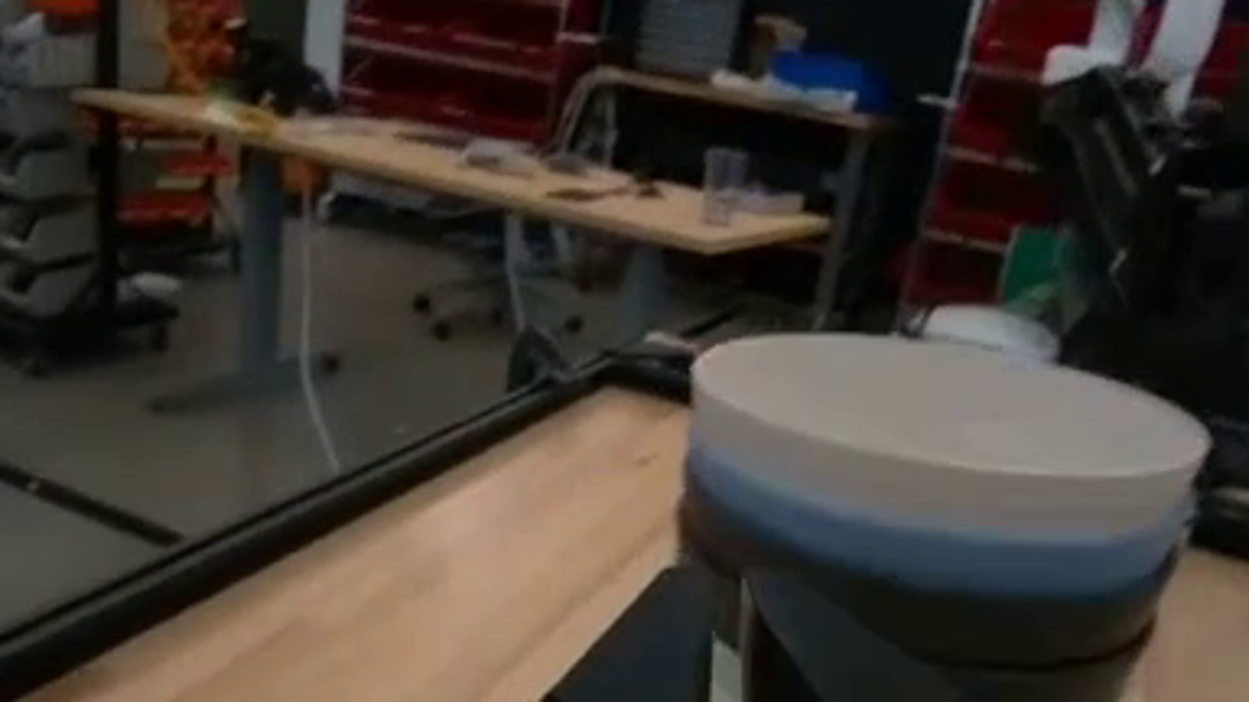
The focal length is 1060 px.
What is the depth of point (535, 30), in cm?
499.1
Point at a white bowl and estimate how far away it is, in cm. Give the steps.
Position in the image: (931, 433)
Edges: (695, 405), (1199, 468)
Span in pixels = sqrt((1199 - 695)**2 + (468 - 405)**2) = 508 px
Physical span ~ 13.3 cm
Depth = focal length * physical span / span in pixels = 1060 * 13.3 / 508 = 27.8 cm
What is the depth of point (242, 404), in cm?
326.4
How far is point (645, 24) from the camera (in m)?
4.860
